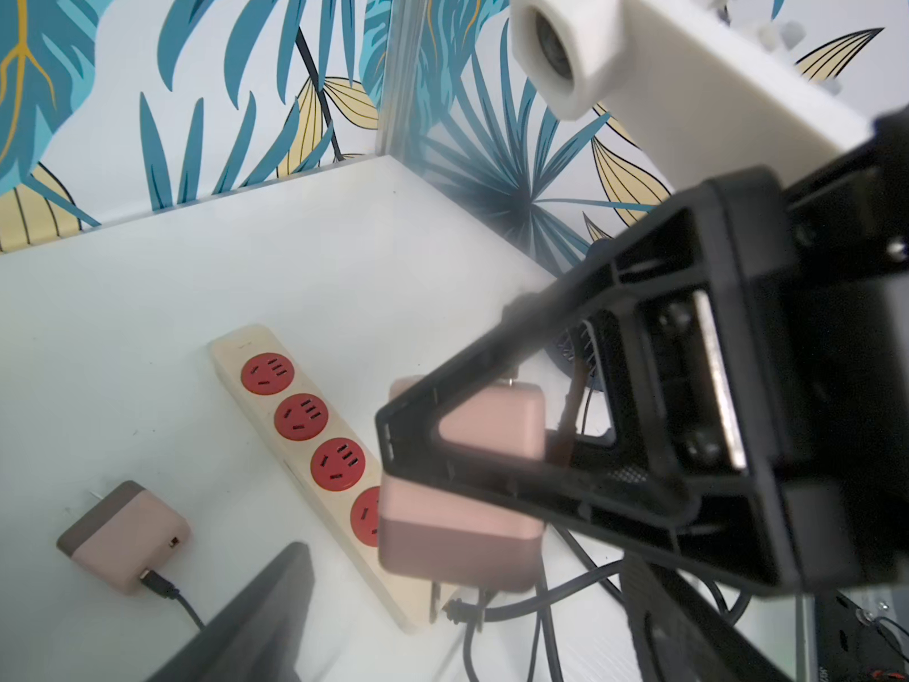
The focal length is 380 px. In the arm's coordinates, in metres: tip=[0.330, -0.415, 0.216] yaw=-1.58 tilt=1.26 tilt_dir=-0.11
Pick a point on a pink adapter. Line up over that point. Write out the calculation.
Pink adapter: pixel (452, 537)
Where the gripper would land: (465, 555)
Offset right in the picture ~ -0.005 m
Offset up in the picture ~ 0.002 m
Picture right, in the arm's axes = (cos(yaw), sin(yaw)) = (cos(-1.58), sin(-1.58)) = (-0.009, -1.000)
Picture up, in the arm's axes = (-sin(yaw), cos(yaw)) = (1.000, -0.009)
Move = offset right * picture right + offset up * picture up = -0.005 * (-0.009, -1.000) + 0.002 * (1.000, -0.009) = (0.002, 0.005) m
Goal = tip + move = (0.330, -0.415) + (0.002, 0.005) = (0.332, -0.410) m
Distance to move = sqrt(0.002**2 + 0.005**2) = 0.005 m
Lined up already (within 0.02 m)? 0.005 < 0.02, so yes
